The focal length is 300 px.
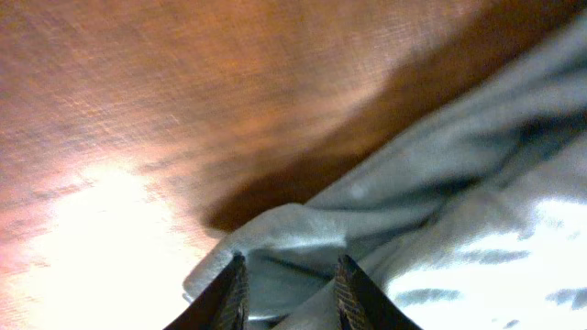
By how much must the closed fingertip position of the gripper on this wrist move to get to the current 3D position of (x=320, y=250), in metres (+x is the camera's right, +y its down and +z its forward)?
(0.010, -0.004, 0.008)

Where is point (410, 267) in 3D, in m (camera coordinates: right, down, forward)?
(0.041, 0.036, 0.105)

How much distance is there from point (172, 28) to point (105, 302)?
0.114 metres

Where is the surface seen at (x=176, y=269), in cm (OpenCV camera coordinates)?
(-4.7, 4.1, 11.8)

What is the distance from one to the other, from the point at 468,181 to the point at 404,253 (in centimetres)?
3.4

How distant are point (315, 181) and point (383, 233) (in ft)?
0.102

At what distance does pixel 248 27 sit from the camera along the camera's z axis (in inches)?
2.91

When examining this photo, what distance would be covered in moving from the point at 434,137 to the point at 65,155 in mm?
112

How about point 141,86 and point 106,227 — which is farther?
point 106,227

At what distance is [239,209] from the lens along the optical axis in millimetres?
106

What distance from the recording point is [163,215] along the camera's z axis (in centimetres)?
10.2

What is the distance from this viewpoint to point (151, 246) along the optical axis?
0.109 metres

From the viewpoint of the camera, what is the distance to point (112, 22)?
0.225 feet

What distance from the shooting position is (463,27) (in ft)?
0.272

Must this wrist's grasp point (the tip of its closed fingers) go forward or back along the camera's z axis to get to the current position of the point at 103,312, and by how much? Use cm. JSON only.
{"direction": "forward", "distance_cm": 3.0}

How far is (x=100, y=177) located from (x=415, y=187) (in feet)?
0.333

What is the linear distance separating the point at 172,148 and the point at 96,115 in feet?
0.069

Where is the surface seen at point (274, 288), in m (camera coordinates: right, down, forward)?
(-0.007, 0.043, 0.105)

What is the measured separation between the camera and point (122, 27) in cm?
6.9

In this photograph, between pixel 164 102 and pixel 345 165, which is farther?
pixel 345 165

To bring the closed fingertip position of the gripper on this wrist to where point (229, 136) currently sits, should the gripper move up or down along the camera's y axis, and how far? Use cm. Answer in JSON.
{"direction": "up", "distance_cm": 4.3}

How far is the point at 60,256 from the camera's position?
104 millimetres

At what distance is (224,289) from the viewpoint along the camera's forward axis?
7.1 centimetres

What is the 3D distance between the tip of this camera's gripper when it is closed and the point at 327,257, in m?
0.016

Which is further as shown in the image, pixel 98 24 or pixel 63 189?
pixel 63 189
